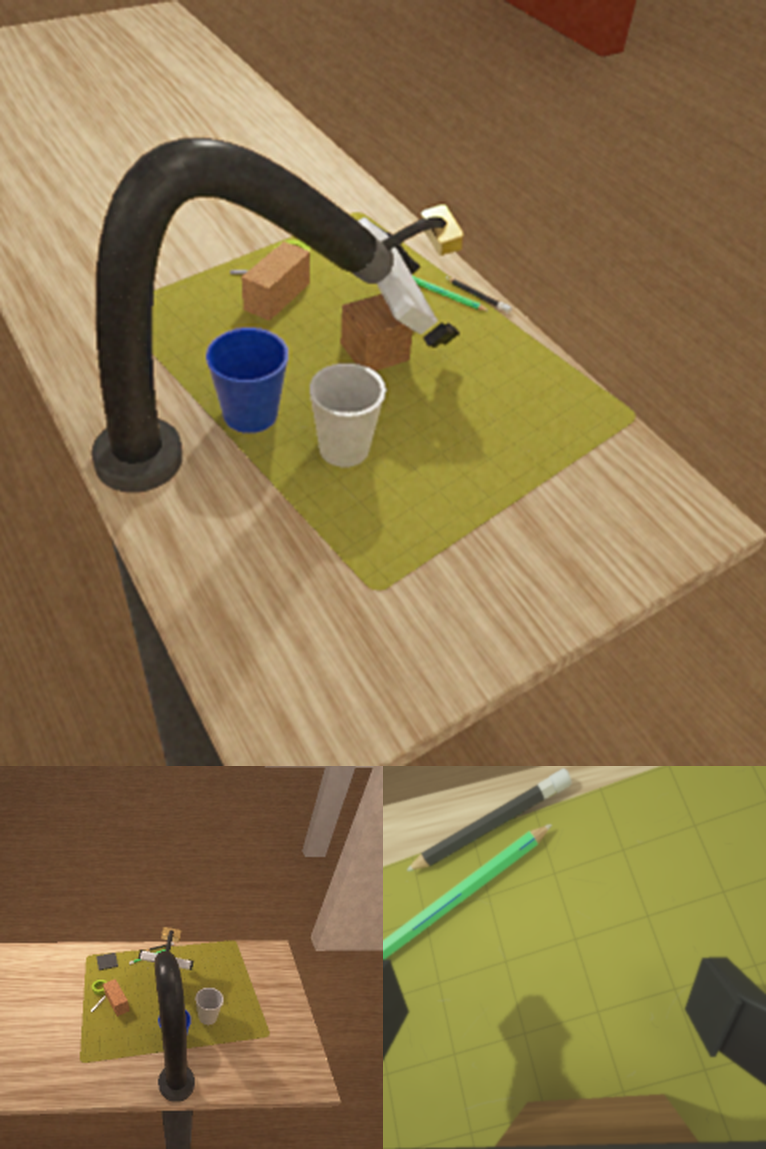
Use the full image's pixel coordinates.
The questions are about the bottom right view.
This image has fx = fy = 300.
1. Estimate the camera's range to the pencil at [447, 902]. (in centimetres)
15.0 cm
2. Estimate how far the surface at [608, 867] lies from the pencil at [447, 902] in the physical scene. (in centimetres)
8.4 cm
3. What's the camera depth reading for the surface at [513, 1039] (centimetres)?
14.5 cm
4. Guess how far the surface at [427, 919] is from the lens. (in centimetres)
15.0 cm
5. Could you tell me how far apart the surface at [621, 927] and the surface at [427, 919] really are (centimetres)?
9.9 cm
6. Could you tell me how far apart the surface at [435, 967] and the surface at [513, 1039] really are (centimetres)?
5.6 cm
